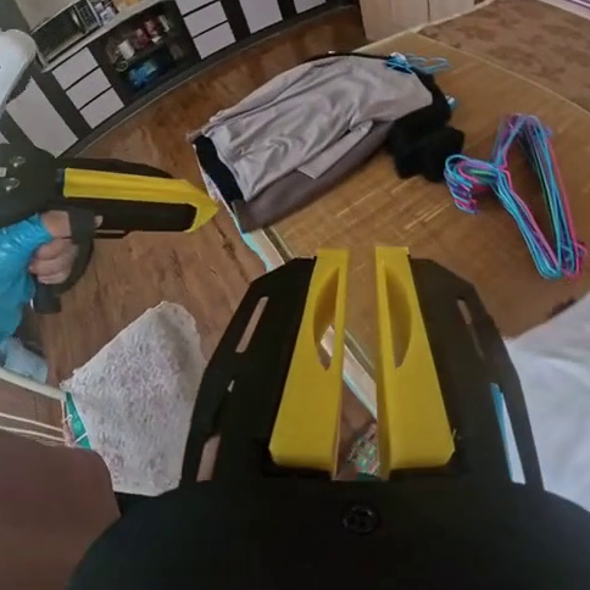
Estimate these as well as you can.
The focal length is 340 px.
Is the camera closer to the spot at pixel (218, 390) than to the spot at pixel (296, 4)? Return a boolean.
True
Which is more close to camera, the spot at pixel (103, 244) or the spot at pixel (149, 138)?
The spot at pixel (103, 244)
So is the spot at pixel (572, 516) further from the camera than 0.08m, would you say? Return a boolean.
False
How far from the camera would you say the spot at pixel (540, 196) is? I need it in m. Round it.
About 0.7m
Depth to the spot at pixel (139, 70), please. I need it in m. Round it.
About 2.8m
